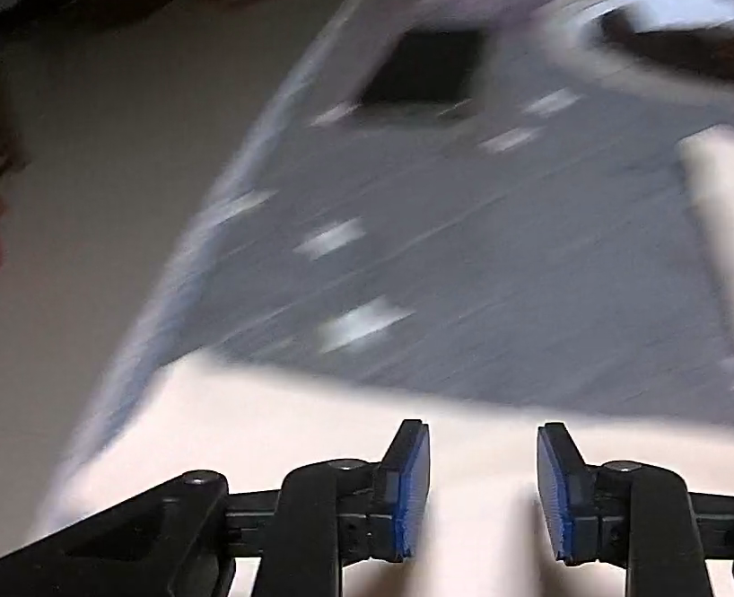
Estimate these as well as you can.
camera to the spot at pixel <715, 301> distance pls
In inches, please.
That's 9.6in.

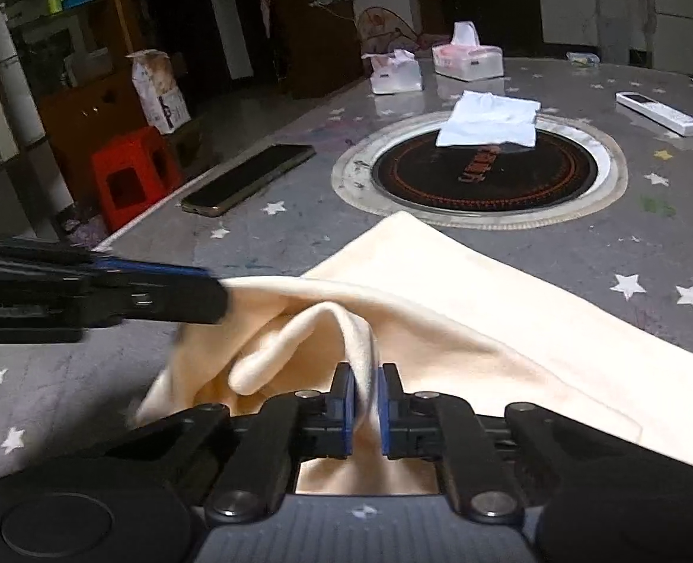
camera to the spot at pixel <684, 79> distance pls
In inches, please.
That's 24.4in.

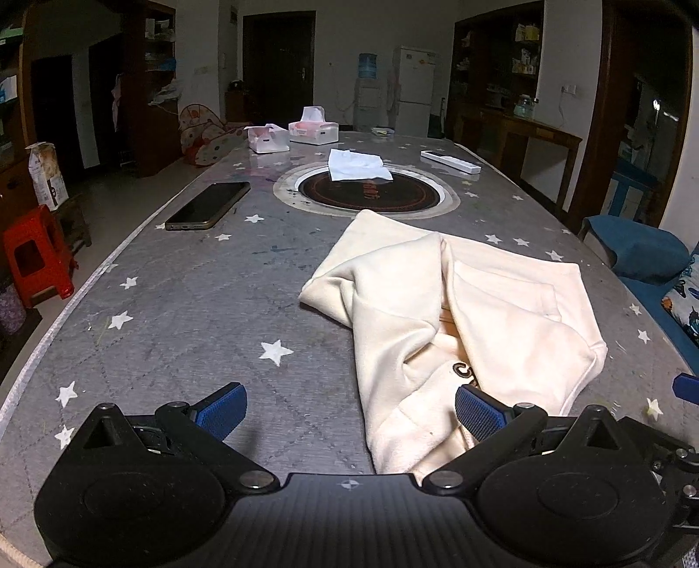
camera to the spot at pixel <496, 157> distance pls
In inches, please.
That's 76.2in.

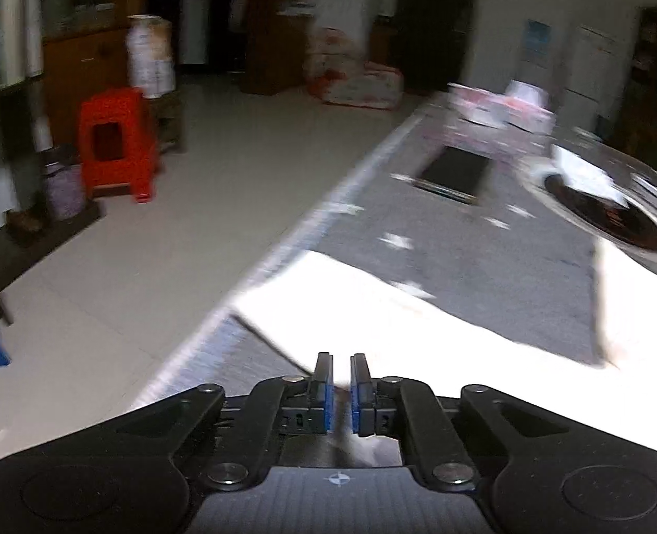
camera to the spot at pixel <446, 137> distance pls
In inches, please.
That's 23.7in.

